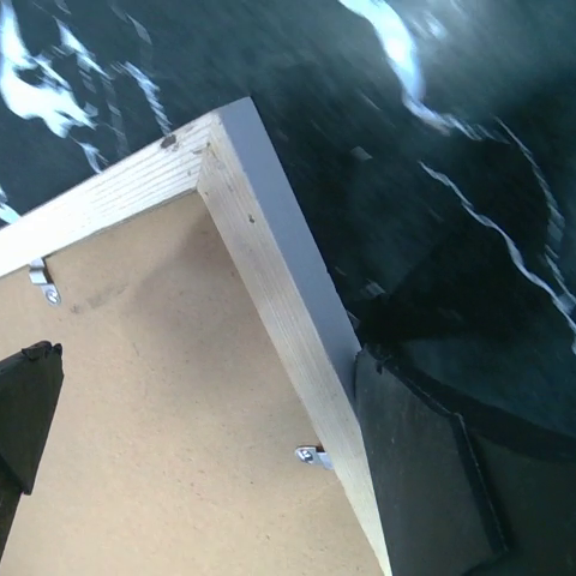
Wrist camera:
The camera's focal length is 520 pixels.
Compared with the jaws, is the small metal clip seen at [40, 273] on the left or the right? left
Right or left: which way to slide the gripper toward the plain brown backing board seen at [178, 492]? left
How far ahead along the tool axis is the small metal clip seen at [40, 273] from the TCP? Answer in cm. 5.8 centimetres
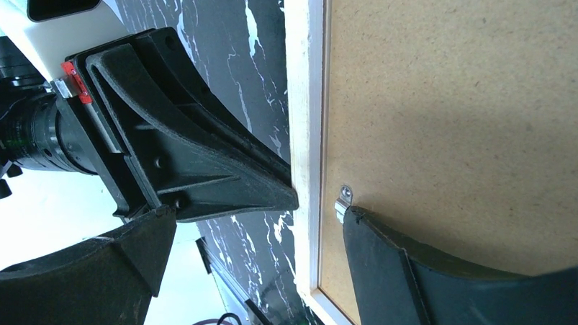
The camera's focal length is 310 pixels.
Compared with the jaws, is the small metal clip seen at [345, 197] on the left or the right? right
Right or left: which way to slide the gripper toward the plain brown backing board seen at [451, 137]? right
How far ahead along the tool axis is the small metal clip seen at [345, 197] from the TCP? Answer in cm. 0.6 centimetres
